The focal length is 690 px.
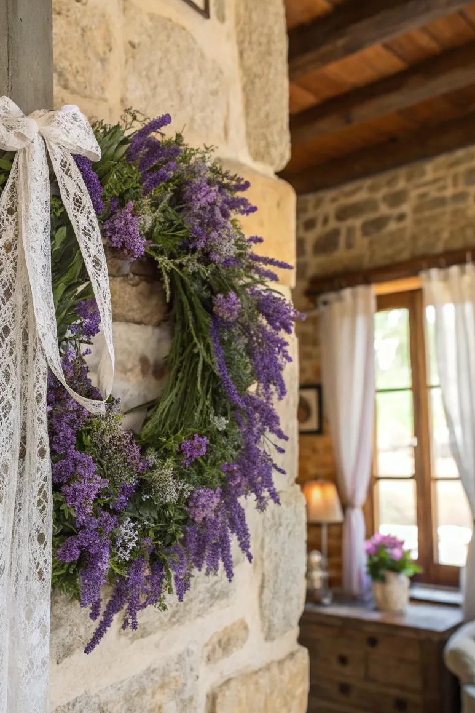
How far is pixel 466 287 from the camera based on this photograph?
4141 millimetres

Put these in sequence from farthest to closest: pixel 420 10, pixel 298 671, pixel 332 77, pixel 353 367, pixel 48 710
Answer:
pixel 353 367, pixel 332 77, pixel 420 10, pixel 298 671, pixel 48 710

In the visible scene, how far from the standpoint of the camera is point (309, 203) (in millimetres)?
5051

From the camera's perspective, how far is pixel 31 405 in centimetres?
83

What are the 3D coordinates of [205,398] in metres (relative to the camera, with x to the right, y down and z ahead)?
(-0.05, 0.07, 1.07)

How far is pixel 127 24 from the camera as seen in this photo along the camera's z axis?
117cm

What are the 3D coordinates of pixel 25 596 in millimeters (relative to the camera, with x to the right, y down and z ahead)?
(-253, 286, 805)

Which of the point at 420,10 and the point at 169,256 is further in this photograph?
the point at 420,10

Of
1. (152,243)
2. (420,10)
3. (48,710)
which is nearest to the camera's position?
(48,710)

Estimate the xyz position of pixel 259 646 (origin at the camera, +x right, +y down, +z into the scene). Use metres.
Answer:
(0.04, 0.56, 1.33)

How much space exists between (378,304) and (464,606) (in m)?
2.03

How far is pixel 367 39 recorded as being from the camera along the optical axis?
3.22 metres

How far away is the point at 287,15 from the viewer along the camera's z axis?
3354 mm

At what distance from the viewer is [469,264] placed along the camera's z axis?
4.15 meters

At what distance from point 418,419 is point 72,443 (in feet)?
12.8

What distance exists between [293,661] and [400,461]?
3325 millimetres

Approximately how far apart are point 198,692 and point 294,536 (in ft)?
1.26

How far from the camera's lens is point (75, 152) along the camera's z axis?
907 mm

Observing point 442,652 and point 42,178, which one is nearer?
point 42,178

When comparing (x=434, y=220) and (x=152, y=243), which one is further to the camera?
(x=434, y=220)

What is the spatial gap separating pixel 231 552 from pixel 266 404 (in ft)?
0.95

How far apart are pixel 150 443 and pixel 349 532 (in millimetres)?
3716

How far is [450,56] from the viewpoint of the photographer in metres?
3.64
